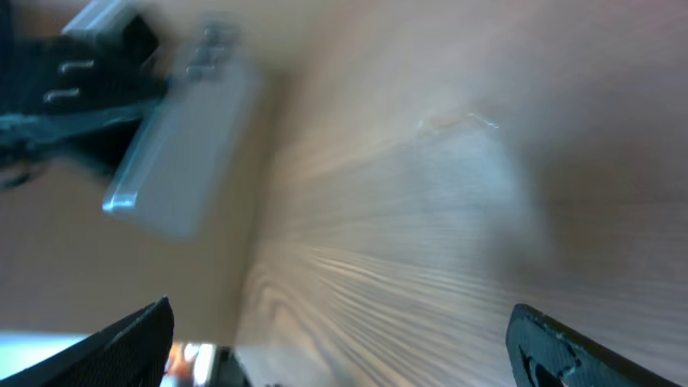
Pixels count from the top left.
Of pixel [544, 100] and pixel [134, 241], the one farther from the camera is pixel [134, 241].
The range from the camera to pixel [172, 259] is 0.872 m.
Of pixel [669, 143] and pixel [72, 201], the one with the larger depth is pixel [72, 201].
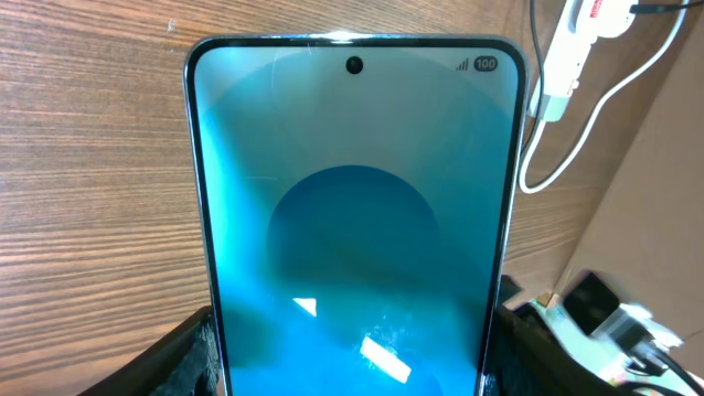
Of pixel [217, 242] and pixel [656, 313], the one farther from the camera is pixel [656, 313].
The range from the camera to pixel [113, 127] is 0.216 m.
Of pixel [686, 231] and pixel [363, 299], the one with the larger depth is pixel [686, 231].
